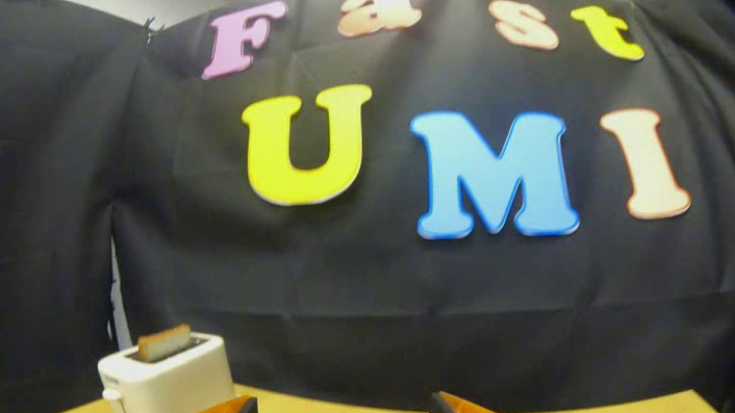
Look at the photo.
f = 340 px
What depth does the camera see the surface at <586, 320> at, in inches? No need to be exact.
roughly 20 inches
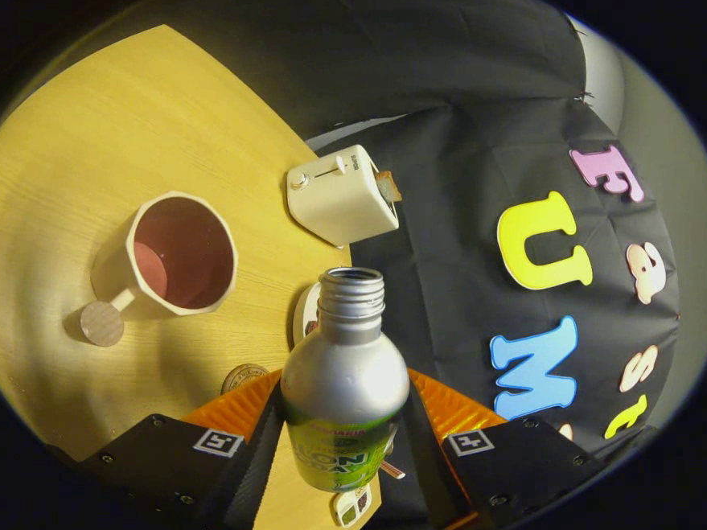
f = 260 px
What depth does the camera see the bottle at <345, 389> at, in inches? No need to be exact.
roughly 4 inches
